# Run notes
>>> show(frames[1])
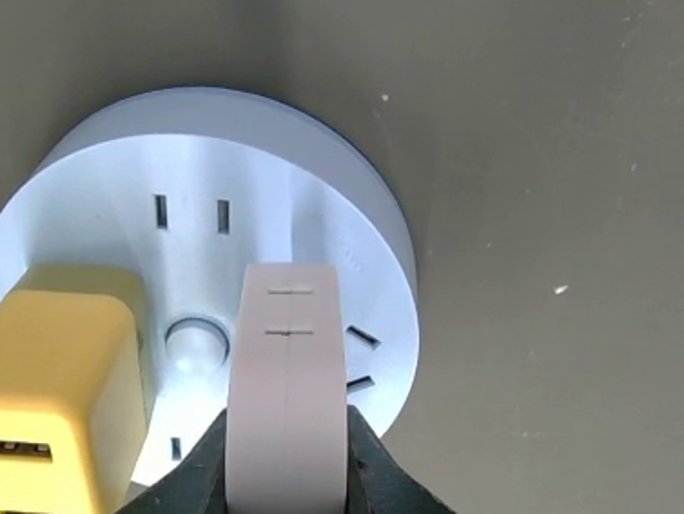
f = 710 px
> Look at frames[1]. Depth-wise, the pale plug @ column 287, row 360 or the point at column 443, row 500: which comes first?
Going with the pale plug @ column 287, row 360.
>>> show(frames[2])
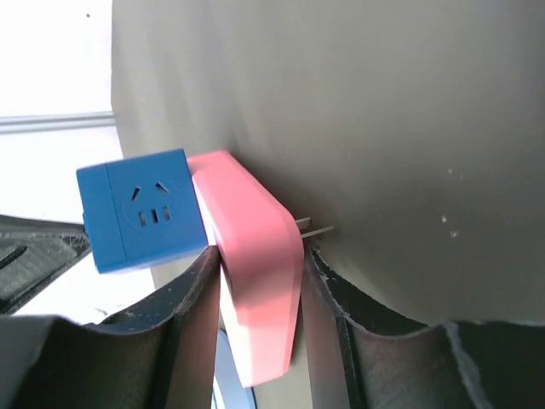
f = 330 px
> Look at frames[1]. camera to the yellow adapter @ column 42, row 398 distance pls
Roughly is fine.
It's about 11cm away.
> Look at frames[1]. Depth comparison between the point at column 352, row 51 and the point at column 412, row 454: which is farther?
The point at column 412, row 454 is the farther one.
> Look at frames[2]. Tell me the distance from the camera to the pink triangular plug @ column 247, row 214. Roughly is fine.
The pink triangular plug @ column 247, row 214 sits about 14cm away.
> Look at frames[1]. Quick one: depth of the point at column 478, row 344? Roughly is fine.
The camera is 19cm from the point at column 478, row 344.
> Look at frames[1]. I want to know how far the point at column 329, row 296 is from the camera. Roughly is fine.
About 12cm from the camera.
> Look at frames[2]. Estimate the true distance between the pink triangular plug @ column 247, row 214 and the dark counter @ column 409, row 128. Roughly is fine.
Close to 7cm.
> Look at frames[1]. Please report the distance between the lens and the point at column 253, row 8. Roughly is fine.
15cm.
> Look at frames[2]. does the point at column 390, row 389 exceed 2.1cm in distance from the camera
yes
